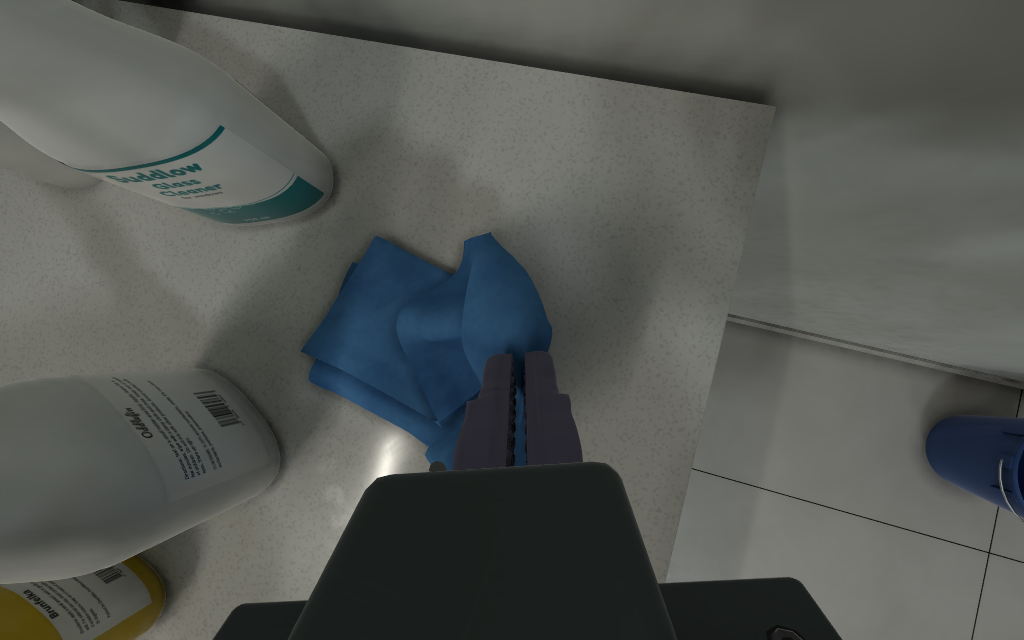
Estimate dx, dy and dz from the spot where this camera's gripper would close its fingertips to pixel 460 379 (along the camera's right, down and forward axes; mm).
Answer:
(-36, 17, 85)

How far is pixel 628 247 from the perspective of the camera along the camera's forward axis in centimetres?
26.7

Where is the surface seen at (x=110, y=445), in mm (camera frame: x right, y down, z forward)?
(-194, 61, 191)

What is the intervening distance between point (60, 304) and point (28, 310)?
0.030 m

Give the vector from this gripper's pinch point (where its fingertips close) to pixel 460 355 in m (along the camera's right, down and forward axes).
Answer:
(-0.037, 0.002, 0.089)

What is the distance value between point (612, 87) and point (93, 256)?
0.422 metres

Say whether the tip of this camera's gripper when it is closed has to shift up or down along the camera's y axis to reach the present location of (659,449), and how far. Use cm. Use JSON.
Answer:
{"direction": "down", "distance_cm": 6.2}

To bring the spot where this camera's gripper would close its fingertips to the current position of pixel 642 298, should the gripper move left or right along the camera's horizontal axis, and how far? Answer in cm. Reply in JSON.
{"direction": "right", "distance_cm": 8.3}

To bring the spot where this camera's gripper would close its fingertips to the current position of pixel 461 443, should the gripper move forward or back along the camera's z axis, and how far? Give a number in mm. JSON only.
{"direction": "back", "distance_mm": 60}

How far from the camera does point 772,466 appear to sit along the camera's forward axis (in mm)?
1078

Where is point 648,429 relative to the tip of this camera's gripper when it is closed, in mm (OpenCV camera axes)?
(85, 50, 90)

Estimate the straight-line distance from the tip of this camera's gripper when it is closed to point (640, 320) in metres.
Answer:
0.127

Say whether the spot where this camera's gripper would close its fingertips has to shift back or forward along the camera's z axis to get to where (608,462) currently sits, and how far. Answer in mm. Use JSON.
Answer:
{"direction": "forward", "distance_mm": 91}

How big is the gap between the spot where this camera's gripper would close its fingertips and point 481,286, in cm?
4.4

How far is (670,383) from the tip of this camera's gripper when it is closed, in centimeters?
13.6

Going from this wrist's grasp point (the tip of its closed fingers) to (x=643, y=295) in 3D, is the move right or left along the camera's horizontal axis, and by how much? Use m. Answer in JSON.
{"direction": "right", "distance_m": 0.084}

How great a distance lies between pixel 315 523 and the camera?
0.914 feet

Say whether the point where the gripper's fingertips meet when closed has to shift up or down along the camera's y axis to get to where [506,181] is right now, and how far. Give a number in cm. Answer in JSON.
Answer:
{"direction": "up", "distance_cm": 12.0}

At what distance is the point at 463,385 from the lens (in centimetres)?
25.0

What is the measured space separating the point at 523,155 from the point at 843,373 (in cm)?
122.3
